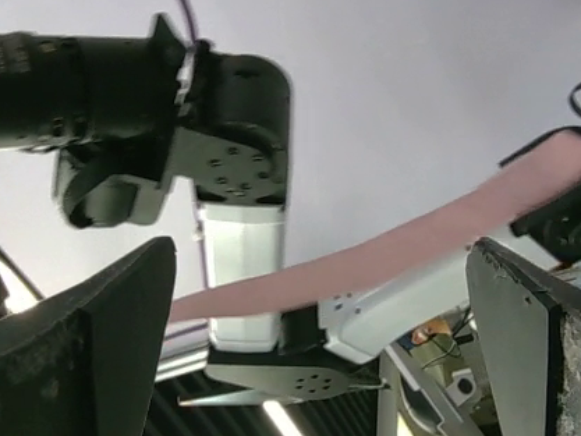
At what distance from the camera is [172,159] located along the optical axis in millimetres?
302

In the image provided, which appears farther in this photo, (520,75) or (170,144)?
(520,75)

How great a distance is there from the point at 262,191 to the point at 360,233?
45.9 cm

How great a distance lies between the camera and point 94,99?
279 mm

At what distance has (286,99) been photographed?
12.71 inches

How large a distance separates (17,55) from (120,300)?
19.6 cm

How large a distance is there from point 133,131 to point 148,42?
0.049 m

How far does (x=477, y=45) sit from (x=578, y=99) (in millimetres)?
142

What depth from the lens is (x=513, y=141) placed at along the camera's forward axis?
2.185ft

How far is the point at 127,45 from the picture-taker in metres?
0.292

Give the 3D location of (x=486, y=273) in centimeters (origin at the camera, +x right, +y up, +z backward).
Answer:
(4.8, -1.4, -13.1)

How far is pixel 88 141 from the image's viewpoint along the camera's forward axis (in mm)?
301

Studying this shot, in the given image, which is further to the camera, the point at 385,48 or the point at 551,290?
the point at 385,48

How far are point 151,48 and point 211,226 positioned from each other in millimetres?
114

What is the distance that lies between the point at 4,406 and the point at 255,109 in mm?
242

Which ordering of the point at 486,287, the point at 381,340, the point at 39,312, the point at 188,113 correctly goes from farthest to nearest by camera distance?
the point at 381,340 > the point at 188,113 > the point at 486,287 > the point at 39,312

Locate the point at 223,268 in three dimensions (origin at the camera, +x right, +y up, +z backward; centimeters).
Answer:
(-4.5, -3.4, -38.3)

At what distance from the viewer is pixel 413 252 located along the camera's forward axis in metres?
0.385

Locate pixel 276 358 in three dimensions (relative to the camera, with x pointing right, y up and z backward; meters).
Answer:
(-0.011, -0.116, -0.461)

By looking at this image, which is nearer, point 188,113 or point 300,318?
point 188,113

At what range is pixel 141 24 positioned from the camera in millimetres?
661

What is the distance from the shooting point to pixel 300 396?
19.61 inches

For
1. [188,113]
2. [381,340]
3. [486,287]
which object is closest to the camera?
[486,287]
